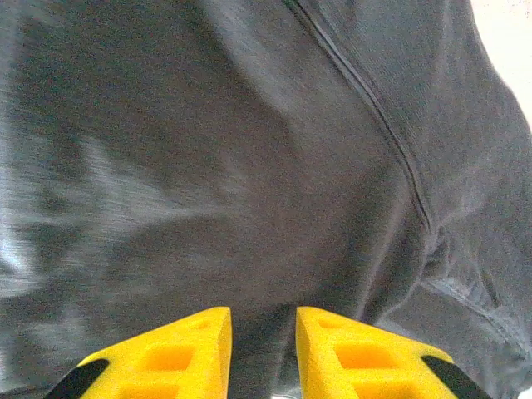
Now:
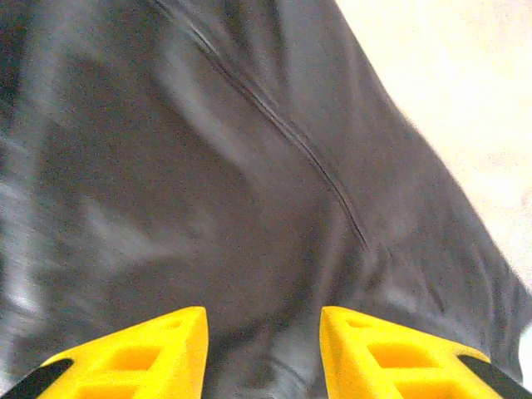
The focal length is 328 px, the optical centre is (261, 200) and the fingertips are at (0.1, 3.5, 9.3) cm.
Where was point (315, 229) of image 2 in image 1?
[369, 200]
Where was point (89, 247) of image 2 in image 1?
[88, 201]
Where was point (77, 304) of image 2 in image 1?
[77, 267]
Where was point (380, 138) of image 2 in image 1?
[464, 93]
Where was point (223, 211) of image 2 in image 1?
[258, 170]
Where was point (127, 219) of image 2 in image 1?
[138, 171]
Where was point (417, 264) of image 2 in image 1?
[474, 249]
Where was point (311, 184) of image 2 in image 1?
[372, 146]
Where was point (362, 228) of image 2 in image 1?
[426, 204]
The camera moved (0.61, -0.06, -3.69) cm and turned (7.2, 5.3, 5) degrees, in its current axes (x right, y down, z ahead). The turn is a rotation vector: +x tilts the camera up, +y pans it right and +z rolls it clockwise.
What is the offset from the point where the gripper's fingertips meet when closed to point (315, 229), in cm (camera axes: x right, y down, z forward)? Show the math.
Same point in image 1: (369, 200)
Lens distortion: small
With the camera's turn undone = (369, 200) rotated by (-7.2, -5.3, -5) degrees = (338, 233)
Shift in x = 338 − 315 = 23 px
Pixels from centre = 338 − 261 = 77 px
Depth = (focal length × move right − pixels from centre × move ahead) ÷ shift = (328 × 0.61 − 77 × (-3.69)) ÷ 23 = (200.08 − (-284.13)) ÷ 23 = 484.21 ÷ 23 = 21.1 cm
Right of the camera = (x − centre x) × depth ÷ focal length = (315 − 261) × 21.1 ÷ 328 = 3.5 cm
Down from the camera = (y − centre y) × depth ÷ focal length = (229 − 200) × 21.1 ÷ 328 = 1.9 cm
From the fingertips = (right, down, depth) − fingertips = (3.5, 1.9, 21.1) − (0.1, 3.5, 9.3) = (3.4, -1.6, 11.8) cm
Would closing now pinch that exact spot? no
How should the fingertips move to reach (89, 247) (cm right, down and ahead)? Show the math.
Same point in image 1: (88, 201)
Lens distortion: small
With the camera's turn undone = (88, 201) rotated by (-7.2, -5.3, -5) degrees = (47, 261)
Shift in x = 47 − 89 = -42 px
Pixels from centre = 47 − 261 = -214 px
Depth = (focal length × move right − pixels from centre × move ahead) ÷ shift = (328 × 0.61 − (-214) × (-3.69)) ÷ (-42) = (200.08 − 789.66) ÷ (-42) = -589.58 ÷ (-42) = 14.0 cm
Right of the camera = (x − centre x) × depth ÷ focal length = (89 − 261) × 14.0 ÷ 328 = -7.3 cm
Down from the camera = (y − centre y) × depth ÷ focal length = (247 − 200) × 14.0 ÷ 328 = 2.0 cm
From the fingertips = (right, down, depth) − fingertips = (-7.3, 2.0, 14.0) − (0.1, 3.5, 9.3) = (-7.4, -1.5, 4.7) cm
Would closing now pinch that exact spot? no
